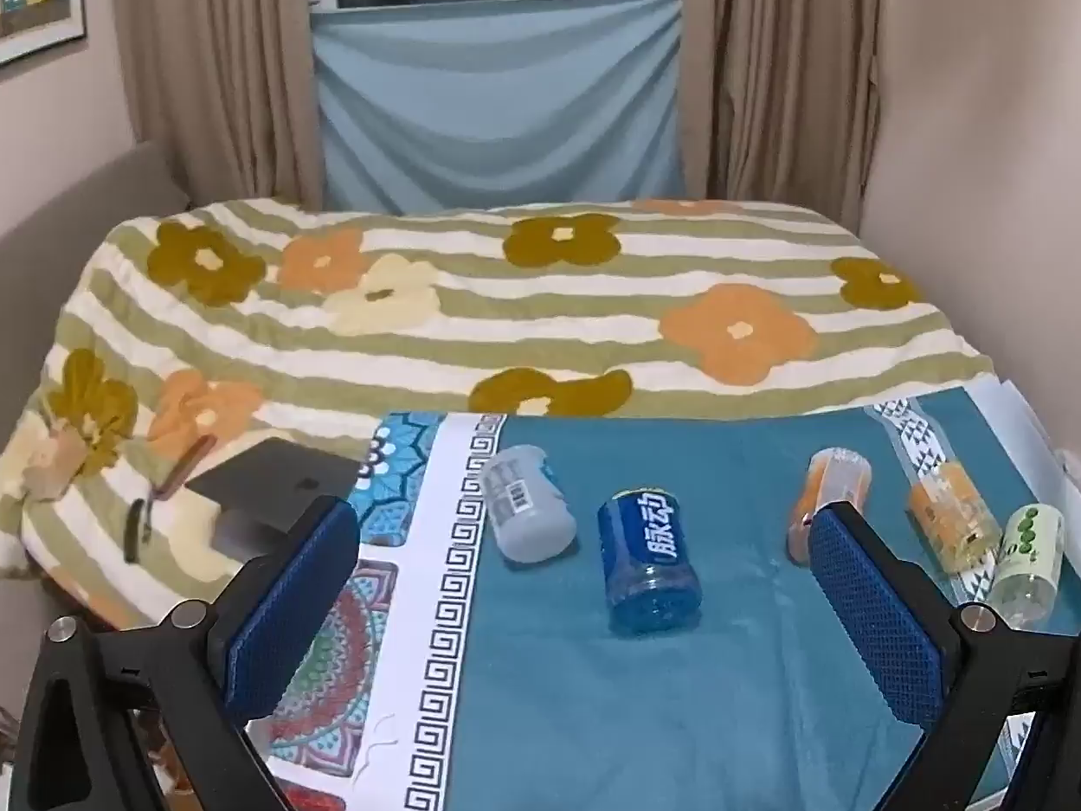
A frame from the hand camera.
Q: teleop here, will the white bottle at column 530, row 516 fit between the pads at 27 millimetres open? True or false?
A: false
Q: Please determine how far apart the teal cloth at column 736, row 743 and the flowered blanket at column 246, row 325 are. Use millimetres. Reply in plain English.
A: From the teal cloth at column 736, row 743 to the flowered blanket at column 246, row 325 it is 1100 millimetres.
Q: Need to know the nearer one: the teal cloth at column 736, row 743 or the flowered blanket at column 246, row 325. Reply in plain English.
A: Of the flowered blanket at column 246, row 325 and the teal cloth at column 736, row 743, the one nearer the lens is the teal cloth.
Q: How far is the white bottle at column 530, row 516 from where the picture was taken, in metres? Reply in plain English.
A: In this image, the depth of the white bottle at column 530, row 516 is roughly 0.361 metres.
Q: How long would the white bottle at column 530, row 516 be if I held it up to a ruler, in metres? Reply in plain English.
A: The longest visible dimension of the white bottle at column 530, row 516 is 0.090 metres.
